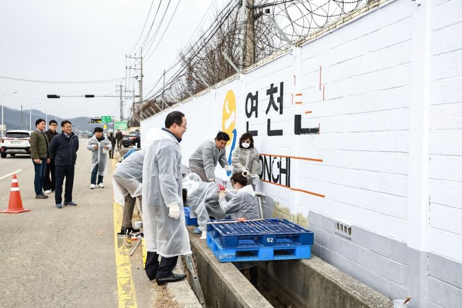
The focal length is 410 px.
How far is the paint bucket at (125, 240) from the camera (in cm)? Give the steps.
Edges: (117, 241), (131, 241)
Physical span ≈ 22.6 cm
Span in the image = 131 - 117 = 14 px
Depth = focal length · physical span / span in the image = 410 · 22.6 / 14 = 661.9 cm
